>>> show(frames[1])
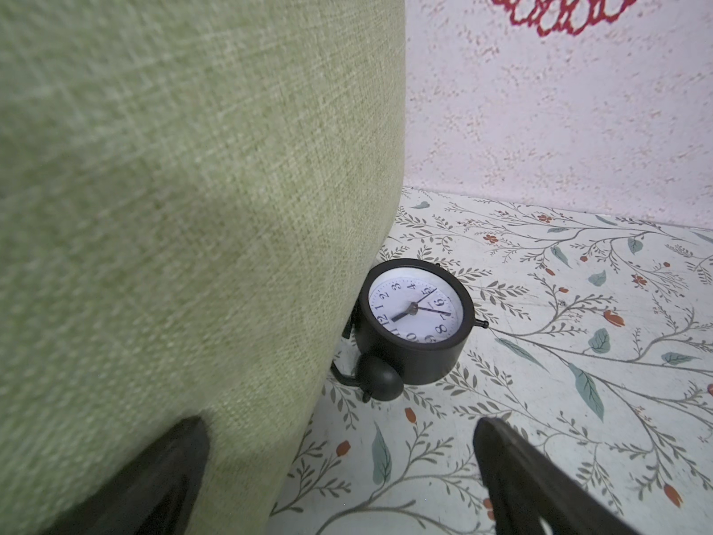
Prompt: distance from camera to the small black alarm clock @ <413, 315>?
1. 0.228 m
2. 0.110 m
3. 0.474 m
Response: 1

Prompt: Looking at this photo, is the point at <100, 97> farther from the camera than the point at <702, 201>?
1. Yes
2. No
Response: 2

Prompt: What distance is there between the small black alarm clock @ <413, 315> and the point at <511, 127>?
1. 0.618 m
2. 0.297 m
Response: 2

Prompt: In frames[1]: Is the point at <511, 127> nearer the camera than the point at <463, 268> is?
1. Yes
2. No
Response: 2

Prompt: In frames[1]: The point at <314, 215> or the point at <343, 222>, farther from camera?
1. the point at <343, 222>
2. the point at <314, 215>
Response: 1

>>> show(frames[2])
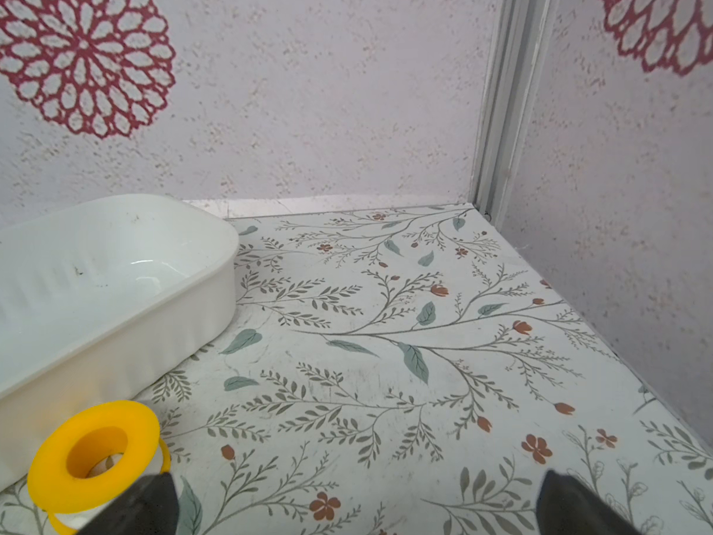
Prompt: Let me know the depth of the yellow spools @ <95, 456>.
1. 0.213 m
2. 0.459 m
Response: 1

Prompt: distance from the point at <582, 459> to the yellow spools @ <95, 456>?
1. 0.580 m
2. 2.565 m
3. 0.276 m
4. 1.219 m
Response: 3

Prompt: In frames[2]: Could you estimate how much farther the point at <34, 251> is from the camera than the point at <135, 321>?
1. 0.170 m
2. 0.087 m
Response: 2

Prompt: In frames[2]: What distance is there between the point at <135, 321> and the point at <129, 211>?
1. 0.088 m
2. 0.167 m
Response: 2

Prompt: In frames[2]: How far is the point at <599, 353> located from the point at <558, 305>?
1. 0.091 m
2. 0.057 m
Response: 2

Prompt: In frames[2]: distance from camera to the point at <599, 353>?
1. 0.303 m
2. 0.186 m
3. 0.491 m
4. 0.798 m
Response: 1

